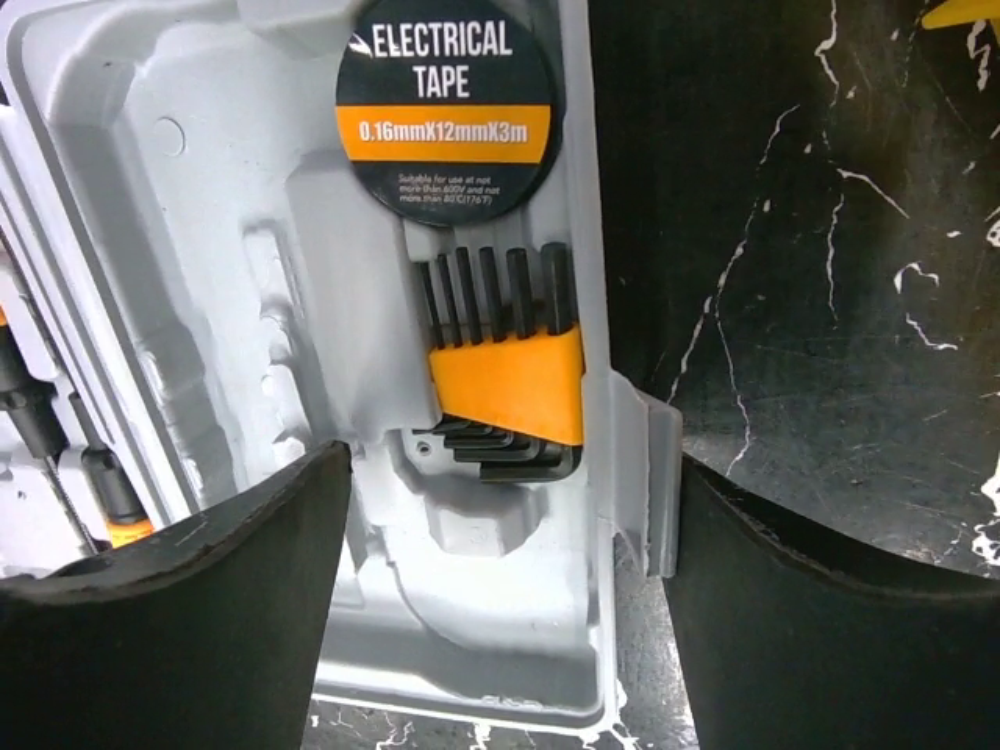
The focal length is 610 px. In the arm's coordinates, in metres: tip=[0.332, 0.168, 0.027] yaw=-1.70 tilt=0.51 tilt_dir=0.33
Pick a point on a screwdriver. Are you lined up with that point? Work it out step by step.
Screwdriver: pixel (25, 397)
Where the gripper would land: (499, 459)
Gap right in the picture ≈ -0.141 m
Gap up in the picture ≈ 0.005 m
Picture right, in the arm's axes = (cos(yaw), sin(yaw)) = (cos(-1.70), sin(-1.70)) = (-0.129, -0.992)
Picture up, in the arm's axes = (-sin(yaw), cos(yaw)) = (0.992, -0.129)
Move = gap right × picture right + gap up × picture up = -0.141 × (-0.129, -0.992) + 0.005 × (0.992, -0.129) = (0.023, 0.139) m
New position = tip + move = (0.332, 0.168) + (0.023, 0.139) = (0.355, 0.307) m
Distance to move = √(0.023² + 0.139²) = 0.141 m
Lined up (within 0.02 m)? 0.141 ≥ 0.02, so no
